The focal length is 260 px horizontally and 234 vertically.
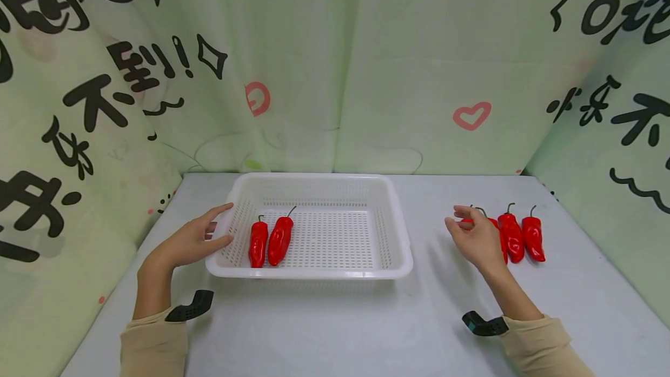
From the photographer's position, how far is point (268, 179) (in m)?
0.609

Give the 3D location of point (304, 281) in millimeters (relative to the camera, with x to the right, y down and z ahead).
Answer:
(-59, 200, 508)

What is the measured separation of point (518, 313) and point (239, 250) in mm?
478

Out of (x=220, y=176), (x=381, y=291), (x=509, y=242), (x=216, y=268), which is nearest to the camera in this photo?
(x=216, y=268)

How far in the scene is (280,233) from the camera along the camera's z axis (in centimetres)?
55.5

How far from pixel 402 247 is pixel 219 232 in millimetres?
335

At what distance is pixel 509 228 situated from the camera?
1.961 ft

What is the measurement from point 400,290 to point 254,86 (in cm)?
57.5

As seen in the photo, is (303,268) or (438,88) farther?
(438,88)

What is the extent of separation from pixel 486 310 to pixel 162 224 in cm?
71.5

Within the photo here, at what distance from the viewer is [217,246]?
1.439 ft

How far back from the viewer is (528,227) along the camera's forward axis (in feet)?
1.991

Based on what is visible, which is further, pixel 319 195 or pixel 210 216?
pixel 319 195

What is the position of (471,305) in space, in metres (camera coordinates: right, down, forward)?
(0.252, 0.241, 0.496)

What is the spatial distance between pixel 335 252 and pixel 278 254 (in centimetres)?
12.0

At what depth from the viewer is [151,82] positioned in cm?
56.6

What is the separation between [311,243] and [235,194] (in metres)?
0.201

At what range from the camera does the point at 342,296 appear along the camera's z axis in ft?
1.636

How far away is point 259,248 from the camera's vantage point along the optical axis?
1.729ft

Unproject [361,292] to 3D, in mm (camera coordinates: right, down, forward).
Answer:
(50, 222, 507)

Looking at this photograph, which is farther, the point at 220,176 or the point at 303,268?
the point at 220,176

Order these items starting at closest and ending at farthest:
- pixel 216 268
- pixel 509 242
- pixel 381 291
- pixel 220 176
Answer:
pixel 216 268
pixel 381 291
pixel 509 242
pixel 220 176

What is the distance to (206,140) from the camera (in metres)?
0.686
